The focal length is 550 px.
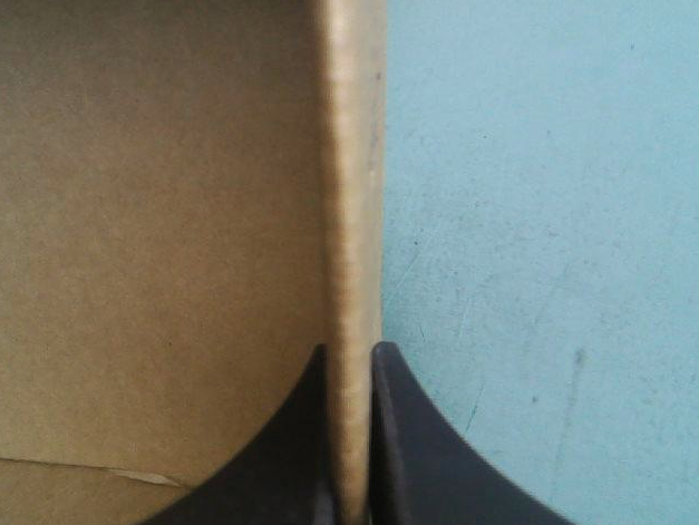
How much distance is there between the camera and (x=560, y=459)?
1.084ft

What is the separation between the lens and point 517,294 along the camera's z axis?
34.9 cm

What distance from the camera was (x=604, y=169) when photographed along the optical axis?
1.186ft

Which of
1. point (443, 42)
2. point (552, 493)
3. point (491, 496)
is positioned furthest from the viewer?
point (443, 42)

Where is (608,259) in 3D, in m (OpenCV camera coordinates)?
(0.164, -0.002, 0.351)

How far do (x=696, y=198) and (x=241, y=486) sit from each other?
0.378 m

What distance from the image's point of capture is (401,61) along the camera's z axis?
38.1cm

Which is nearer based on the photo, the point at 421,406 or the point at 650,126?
the point at 421,406

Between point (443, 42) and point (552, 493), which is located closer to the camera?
point (552, 493)

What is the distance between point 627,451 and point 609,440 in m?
0.011

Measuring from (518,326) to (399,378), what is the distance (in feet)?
0.852

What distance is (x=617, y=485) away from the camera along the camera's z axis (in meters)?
0.327

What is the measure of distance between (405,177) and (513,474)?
192mm

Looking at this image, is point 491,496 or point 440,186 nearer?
point 491,496

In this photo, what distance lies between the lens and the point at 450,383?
0.340 m

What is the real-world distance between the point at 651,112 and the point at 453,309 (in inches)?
7.48

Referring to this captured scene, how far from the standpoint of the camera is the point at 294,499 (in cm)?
6.6

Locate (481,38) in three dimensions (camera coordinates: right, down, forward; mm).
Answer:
(92, -157, 382)

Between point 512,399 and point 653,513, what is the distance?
0.098m

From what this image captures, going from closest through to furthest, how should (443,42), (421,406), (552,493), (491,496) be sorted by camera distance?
(491,496), (421,406), (552,493), (443,42)

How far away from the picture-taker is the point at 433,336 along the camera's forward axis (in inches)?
13.60

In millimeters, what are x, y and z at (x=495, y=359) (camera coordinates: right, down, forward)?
(90, 59, 342)

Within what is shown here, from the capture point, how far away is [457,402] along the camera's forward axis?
1.108ft
